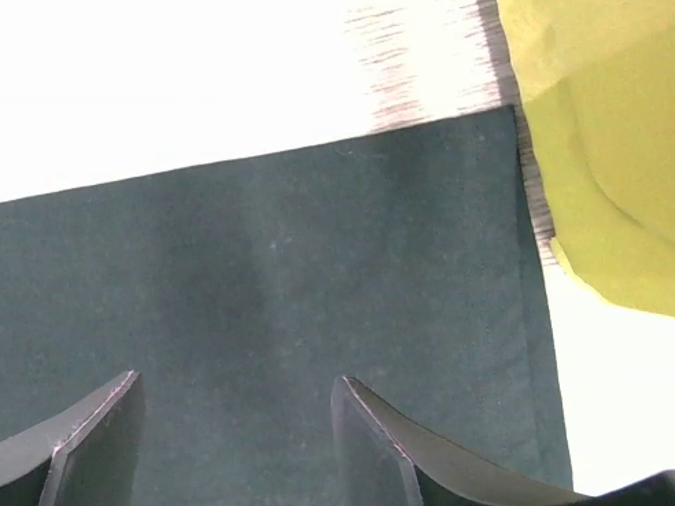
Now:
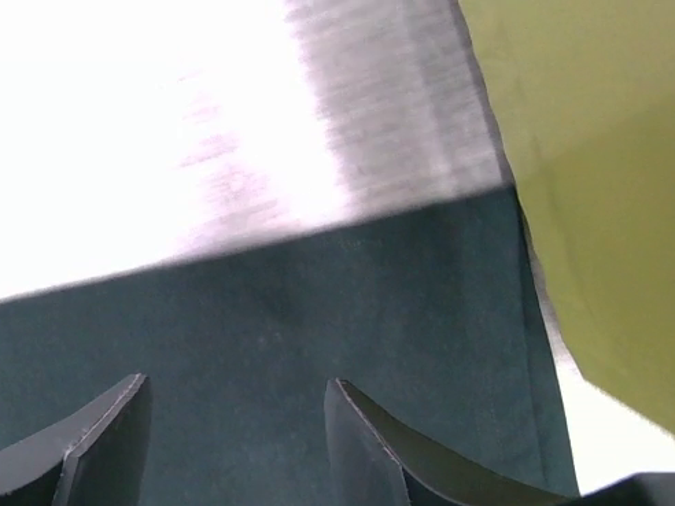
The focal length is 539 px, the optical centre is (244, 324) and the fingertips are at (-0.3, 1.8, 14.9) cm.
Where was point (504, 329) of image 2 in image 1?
[499, 242]
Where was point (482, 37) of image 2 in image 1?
out of view
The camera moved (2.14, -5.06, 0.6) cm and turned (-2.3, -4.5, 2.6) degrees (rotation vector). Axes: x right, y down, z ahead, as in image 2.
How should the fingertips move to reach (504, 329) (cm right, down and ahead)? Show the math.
In image 1: (499, 242)
Lens distortion: small
Without the rotation = (499, 242) rotated by (2.3, 4.5, -2.6) degrees = (550, 203)
Parallax in y = 203 − 329 = -126 px
Pixels from centre = 203 − 324 = -121 px
Depth = (focal length × move down − pixels from centre × move ahead) ÷ parallax = (539 × (-5.06) − (-121) × 0.6) ÷ (-126) = (-2727.34 − (-72.6)) ÷ (-126) = -2654.74 ÷ (-126) = 21.1 cm
Right of the camera = (x − centre x) × depth ÷ focal length = (504 − 244) × 21.1 ÷ 539 = 10.2 cm
Down from the camera = (y − centre y) × depth ÷ focal length = (329 − 324) × 21.1 ÷ 539 = 0.2 cm
Offset = (right, down, depth) − fingertips = (10.2, 0.2, 21.1) − (-0.3, 1.8, 14.9) = (10.5, -1.6, 6.2) cm
If I closed now, would that point be between the fingertips? no
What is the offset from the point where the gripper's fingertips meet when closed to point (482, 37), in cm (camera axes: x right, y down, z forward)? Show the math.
In image 1: out of view, so can't triangulate
Depth by eye ≈ 17.9 cm
Right of the camera ≈ 8.0 cm
Down from the camera ≈ -9.7 cm
Offset = (right, down, depth) − fingertips = (8.0, -9.7, 17.9) − (-0.3, 1.8, 14.9) = (8.3, -11.5, 3.0) cm
If I closed now, would that point be between the fingertips? no
